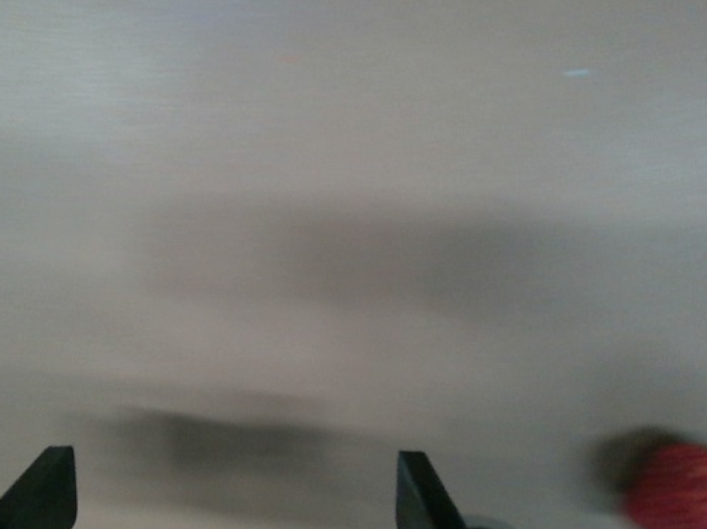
Query: How much up or down, in end-effector terms, separates the jaws' aim from the strawberry? A rough figure will do.
Result: Down: 10 millimeters
Query: How far back from the lens is the strawberry? A rough figure will do.
Result: 164 millimeters
Query: Would you need to slide right to line up with the strawberry?
Result: Yes
